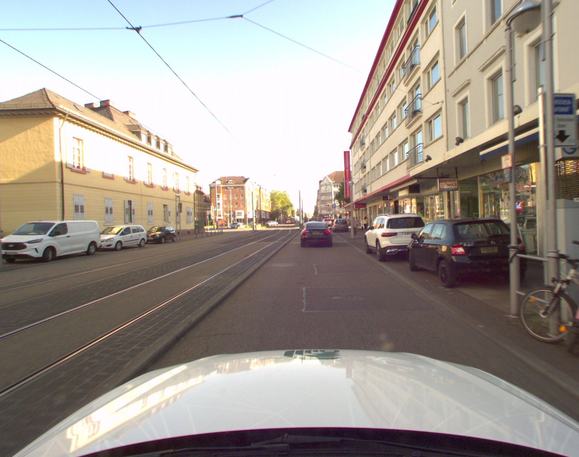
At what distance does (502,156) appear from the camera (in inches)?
193

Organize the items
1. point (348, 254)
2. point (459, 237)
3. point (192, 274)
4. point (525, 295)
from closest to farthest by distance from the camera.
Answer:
point (525, 295) → point (459, 237) → point (192, 274) → point (348, 254)

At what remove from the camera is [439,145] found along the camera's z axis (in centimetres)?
1671

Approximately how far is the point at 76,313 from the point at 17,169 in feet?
74.3

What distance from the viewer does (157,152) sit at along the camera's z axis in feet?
118

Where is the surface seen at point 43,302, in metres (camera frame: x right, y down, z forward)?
(-4.62, 1.39, 6.75)

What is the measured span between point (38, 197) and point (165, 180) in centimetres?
1704

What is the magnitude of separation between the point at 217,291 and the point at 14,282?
23.6 feet

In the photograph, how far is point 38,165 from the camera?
74.9 feet

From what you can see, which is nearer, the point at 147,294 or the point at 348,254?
the point at 147,294

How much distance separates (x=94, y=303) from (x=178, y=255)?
950 centimetres

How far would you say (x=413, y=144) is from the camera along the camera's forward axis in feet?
71.2

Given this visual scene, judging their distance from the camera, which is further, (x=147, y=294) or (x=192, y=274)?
(x=192, y=274)

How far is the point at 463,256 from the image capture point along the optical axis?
673 cm

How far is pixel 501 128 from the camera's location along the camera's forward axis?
26.0 feet

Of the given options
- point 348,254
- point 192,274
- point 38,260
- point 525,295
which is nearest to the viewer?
point 525,295

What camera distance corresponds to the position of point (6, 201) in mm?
23014

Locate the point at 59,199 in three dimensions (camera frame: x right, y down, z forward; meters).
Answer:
(-14.94, -1.87, 23.04)

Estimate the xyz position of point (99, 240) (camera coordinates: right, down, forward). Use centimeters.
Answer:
(-1099, 64, 2051)

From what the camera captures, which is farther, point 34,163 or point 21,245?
point 34,163

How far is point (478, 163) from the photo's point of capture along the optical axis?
497 inches

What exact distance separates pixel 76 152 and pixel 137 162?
7.78m

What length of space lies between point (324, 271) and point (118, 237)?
1736cm
